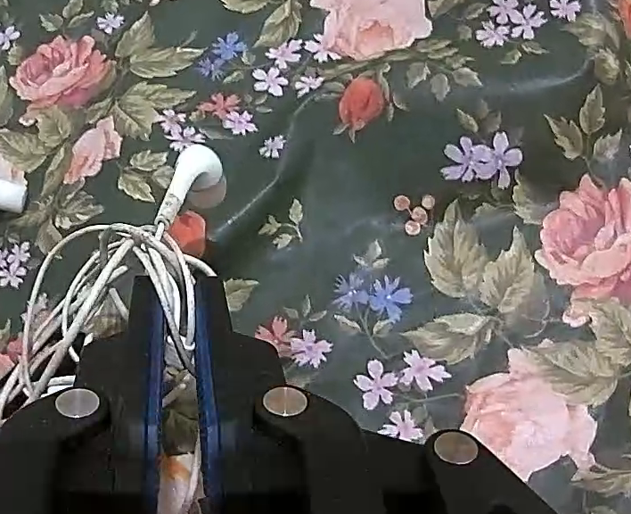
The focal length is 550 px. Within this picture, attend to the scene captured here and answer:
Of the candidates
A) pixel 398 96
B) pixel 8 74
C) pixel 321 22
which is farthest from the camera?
pixel 8 74

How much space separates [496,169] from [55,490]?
0.567ft

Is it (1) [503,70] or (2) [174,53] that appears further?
(2) [174,53]

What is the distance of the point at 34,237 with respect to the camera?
20.9 cm

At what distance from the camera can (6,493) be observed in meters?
0.056

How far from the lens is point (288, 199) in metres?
0.200

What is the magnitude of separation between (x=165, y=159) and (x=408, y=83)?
0.098m

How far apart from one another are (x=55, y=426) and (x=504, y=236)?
162mm

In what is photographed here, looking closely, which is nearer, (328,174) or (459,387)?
(459,387)

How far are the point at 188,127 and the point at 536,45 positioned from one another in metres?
0.143

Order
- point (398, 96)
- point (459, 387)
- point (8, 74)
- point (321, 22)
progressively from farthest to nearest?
point (8, 74), point (321, 22), point (398, 96), point (459, 387)

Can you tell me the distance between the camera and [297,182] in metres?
0.200

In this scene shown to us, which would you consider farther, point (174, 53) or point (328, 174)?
point (174, 53)

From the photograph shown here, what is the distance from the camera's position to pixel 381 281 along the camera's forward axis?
193 millimetres

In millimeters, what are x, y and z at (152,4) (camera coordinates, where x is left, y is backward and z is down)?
(79, -248, -128)

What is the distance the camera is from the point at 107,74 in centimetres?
23.9

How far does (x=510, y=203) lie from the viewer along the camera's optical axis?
193 mm

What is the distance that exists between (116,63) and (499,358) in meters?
0.209

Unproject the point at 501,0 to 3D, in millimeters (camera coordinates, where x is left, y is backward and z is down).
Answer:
(-80, -195, -95)

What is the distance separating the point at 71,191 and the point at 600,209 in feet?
0.689

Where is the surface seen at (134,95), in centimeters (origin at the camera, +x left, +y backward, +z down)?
(7.7, -22.1, -7.0)

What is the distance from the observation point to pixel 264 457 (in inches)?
3.01

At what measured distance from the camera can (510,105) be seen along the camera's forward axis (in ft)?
0.621
